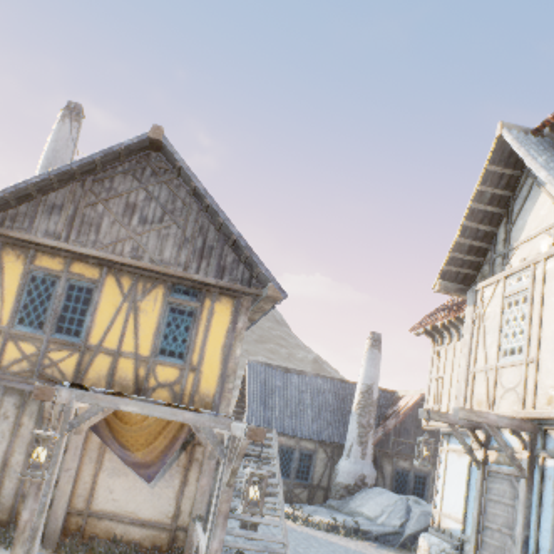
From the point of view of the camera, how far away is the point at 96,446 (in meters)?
11.0

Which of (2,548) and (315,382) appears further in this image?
(315,382)

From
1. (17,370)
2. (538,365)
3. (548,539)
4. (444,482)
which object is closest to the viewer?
(548,539)

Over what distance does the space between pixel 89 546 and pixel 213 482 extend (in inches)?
108

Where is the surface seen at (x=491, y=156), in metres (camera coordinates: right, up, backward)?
(4.56, 2.53, -11.68)

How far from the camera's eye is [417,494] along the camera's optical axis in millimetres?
23031

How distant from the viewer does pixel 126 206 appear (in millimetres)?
12106

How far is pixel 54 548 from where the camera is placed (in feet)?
32.9

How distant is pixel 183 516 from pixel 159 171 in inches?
302

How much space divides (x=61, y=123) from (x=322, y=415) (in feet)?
52.0

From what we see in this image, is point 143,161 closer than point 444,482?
Yes

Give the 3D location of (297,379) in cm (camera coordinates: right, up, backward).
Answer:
(93, -499, -2550)

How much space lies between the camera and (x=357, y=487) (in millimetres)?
21613

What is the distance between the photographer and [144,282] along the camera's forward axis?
1204cm

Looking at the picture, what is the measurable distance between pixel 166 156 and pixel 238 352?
4.77 meters

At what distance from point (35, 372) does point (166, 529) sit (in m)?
4.29

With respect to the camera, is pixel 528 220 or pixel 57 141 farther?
pixel 57 141

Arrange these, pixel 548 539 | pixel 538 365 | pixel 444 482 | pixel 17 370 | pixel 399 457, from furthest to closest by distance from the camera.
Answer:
pixel 399 457 > pixel 444 482 > pixel 17 370 > pixel 538 365 > pixel 548 539

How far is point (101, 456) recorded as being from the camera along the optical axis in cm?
1095

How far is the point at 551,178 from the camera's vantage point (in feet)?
30.4

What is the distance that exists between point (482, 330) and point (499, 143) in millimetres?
3982

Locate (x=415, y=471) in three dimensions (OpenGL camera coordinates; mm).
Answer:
(6091, -8625, -23228)

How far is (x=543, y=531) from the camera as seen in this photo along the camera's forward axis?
27.4 ft
